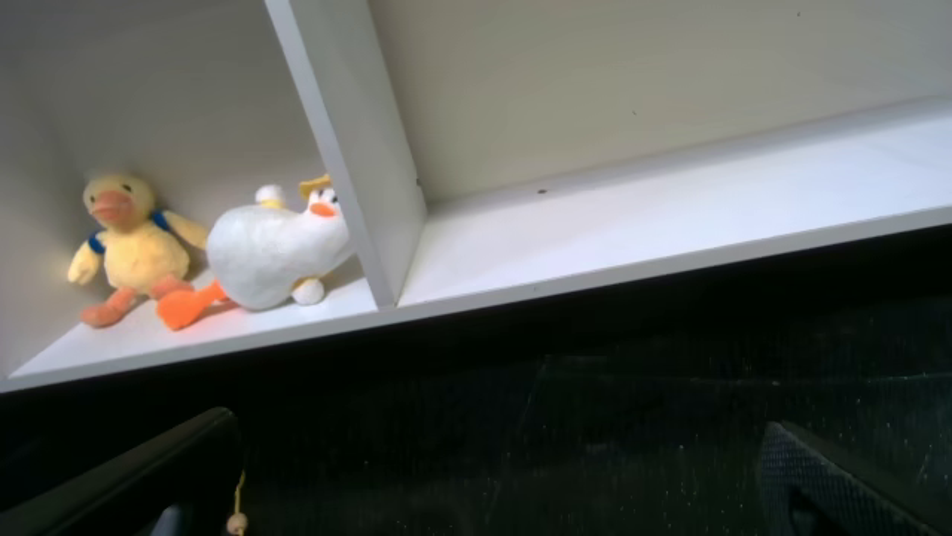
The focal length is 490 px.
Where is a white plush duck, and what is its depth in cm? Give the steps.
Position in the image: (275, 247)
Edge pixels: (241, 207), (260, 308)
Apparent size = √((260 - 241)² + (308 - 207)²) = 103 px
Actual size ≈ 7.4 cm
Distance from the camera = focal length · actual size / apparent size = 490 · 7.4 / 103 = 35.2 cm
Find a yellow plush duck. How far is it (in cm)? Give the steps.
Position in the image: (143, 253)
Edge pixels: (125, 313), (151, 187)
Apparent size = √((151 - 125)² + (313 - 187)²) = 129 px
Actual size ≈ 11.4 cm
Distance from the camera = focal length · actual size / apparent size = 490 · 11.4 / 129 = 43.3 cm
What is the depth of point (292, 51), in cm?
24.4
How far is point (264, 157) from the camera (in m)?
0.446
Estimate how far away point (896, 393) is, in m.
0.280
